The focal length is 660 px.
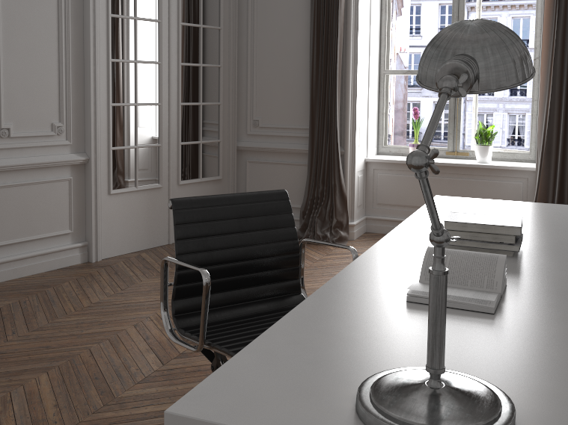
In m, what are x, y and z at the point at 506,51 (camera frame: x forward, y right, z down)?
(1.17, 0.40, -0.29)

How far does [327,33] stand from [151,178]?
192 centimetres

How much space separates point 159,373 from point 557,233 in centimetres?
184

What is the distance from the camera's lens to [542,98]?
4.96 metres

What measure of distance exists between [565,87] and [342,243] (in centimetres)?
215

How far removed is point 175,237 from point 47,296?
7.52ft

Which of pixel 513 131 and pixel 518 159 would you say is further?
pixel 513 131

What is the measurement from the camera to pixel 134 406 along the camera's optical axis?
9.22ft

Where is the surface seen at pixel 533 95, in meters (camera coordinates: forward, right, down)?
(5.68, 2.19, -1.02)

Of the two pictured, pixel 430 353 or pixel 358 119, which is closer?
pixel 430 353

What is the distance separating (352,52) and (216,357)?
3957 mm

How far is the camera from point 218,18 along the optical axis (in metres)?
5.70

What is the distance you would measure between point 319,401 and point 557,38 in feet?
14.6

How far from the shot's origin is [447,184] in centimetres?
580

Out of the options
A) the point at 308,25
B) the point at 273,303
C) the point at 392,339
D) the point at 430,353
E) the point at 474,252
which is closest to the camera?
the point at 430,353

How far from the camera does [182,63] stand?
213 inches

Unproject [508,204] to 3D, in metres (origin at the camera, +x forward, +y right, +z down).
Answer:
(3.29, 1.12, -0.04)

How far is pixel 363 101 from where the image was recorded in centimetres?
581

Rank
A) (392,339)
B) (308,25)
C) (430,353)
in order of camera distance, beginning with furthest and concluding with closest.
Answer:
(308,25) → (392,339) → (430,353)

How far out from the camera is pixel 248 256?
7.87ft

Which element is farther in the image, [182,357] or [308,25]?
[308,25]

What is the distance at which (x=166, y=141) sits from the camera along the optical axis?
5.42 meters

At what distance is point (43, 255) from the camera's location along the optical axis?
4719 millimetres
